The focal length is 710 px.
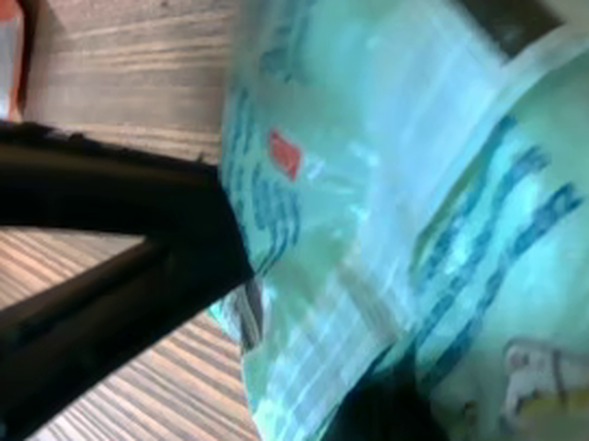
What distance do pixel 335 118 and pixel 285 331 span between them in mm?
34

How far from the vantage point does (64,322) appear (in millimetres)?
117

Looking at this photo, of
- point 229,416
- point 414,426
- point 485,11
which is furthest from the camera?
point 229,416

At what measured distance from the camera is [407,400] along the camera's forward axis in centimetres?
8.4

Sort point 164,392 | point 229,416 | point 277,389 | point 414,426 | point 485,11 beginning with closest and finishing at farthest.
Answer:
point 485,11
point 414,426
point 277,389
point 229,416
point 164,392

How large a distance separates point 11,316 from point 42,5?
0.11m

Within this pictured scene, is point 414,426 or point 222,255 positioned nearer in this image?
point 414,426

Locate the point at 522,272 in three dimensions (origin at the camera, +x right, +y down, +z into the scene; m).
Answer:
(0.021, 0.005, 0.063)

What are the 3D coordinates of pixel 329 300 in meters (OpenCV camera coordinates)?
(0.005, 0.010, 0.088)

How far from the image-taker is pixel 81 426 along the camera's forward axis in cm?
30.8

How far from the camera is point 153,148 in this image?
177 mm

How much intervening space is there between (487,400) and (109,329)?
62mm

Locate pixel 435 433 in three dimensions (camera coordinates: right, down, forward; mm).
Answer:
(16, 23, 78)

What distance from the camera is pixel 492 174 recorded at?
6.1 centimetres

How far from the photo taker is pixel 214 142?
0.15m

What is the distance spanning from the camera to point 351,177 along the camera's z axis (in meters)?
0.08

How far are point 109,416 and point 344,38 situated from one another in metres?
0.23

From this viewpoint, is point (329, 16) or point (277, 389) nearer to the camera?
point (329, 16)

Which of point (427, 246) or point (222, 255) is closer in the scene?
point (427, 246)

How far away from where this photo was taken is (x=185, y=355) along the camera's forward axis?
202mm

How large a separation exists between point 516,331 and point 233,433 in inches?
5.47

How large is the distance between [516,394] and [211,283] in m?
0.06

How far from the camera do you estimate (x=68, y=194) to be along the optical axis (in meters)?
0.10
